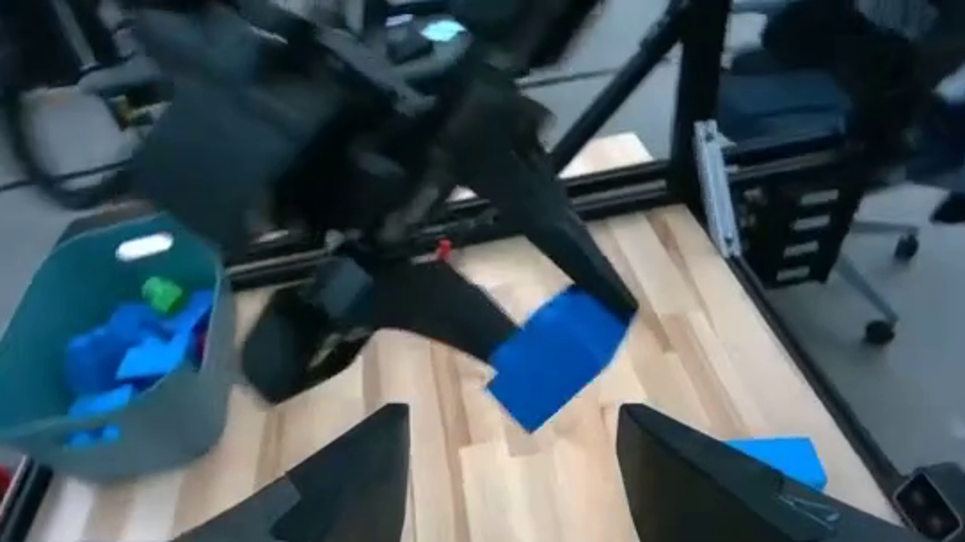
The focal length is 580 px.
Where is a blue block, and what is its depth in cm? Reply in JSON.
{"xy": [558, 352], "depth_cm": 15.7}
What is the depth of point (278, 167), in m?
0.14
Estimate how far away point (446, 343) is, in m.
0.20
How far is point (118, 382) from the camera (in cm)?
57.3
